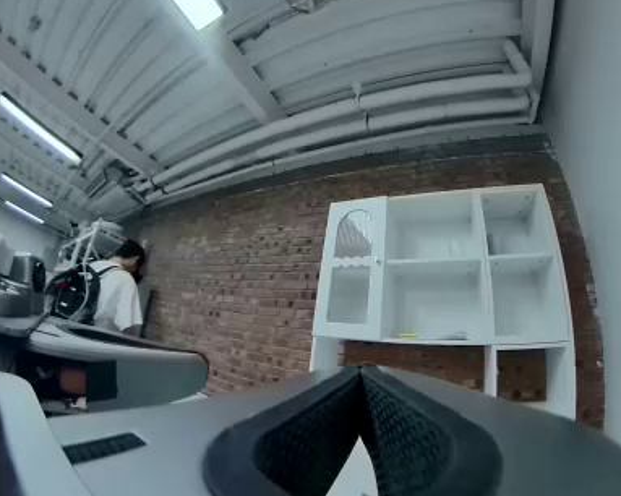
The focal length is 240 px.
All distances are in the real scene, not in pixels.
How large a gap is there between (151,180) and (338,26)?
2.413m

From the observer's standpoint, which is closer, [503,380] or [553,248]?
[553,248]

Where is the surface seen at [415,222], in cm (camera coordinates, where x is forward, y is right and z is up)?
(117.8, 54.3, 13.1)

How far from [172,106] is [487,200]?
258.2 cm

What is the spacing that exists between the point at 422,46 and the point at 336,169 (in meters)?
1.031

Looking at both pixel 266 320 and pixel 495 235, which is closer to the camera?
pixel 495 235

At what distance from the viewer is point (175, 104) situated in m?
1.968

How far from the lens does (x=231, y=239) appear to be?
80.96 inches

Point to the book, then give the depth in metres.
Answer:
(409, 336), 0.854 metres

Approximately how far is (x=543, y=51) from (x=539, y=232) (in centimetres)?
110.1

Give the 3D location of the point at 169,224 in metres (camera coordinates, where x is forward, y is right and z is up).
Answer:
(2.784, -1.669, 0.264)

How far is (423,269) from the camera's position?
976 mm

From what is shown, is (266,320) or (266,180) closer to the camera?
(266,320)

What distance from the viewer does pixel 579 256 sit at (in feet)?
2.489

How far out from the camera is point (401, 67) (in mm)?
1300

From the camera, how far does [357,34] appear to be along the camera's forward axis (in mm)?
1189

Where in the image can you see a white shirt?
(119,294)

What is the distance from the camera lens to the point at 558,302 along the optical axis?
58.6 cm

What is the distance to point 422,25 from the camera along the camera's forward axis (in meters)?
1.016
